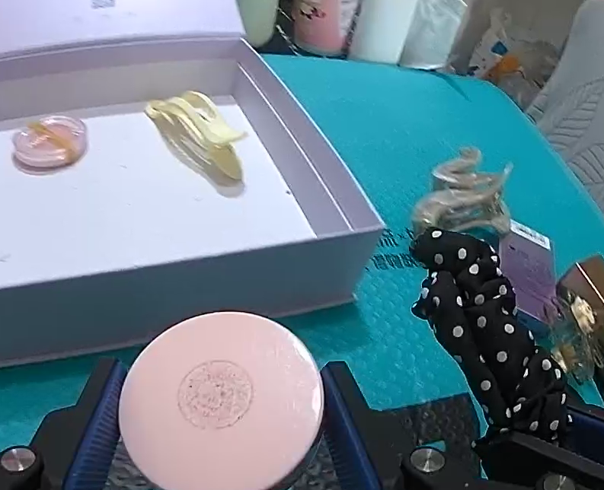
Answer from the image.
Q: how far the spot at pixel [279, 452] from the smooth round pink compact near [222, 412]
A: 1.6cm
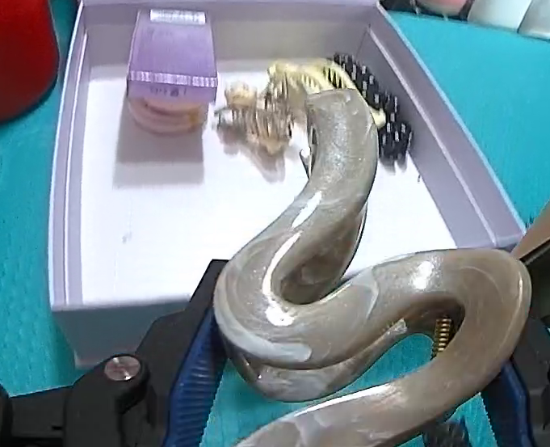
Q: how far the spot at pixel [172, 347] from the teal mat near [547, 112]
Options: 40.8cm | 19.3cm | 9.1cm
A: 40.8cm
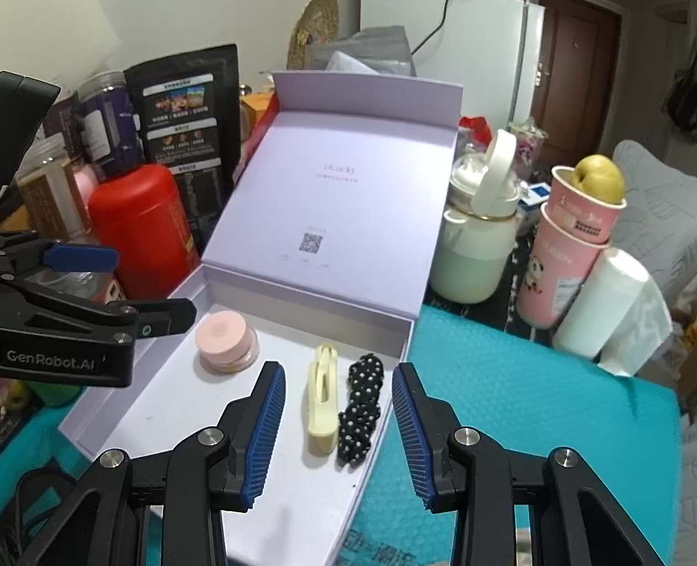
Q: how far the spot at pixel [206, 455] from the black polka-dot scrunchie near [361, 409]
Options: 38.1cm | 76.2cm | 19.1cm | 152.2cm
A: 19.1cm
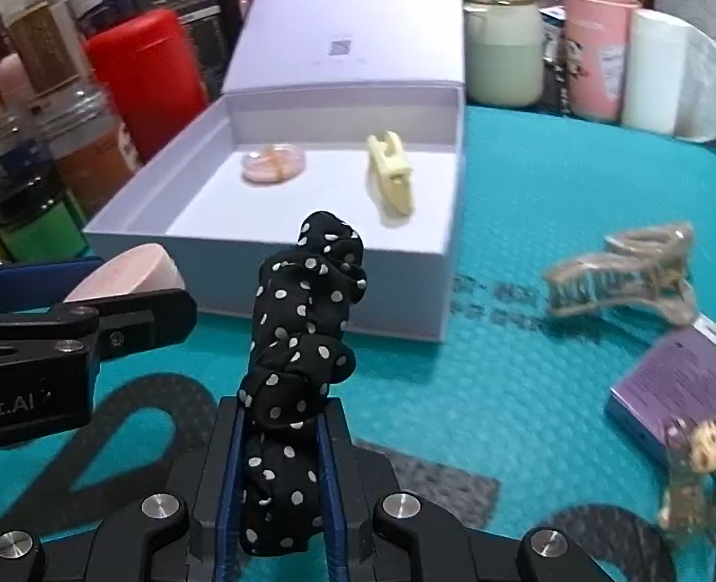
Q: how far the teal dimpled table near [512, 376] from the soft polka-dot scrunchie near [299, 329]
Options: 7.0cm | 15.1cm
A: 15.1cm
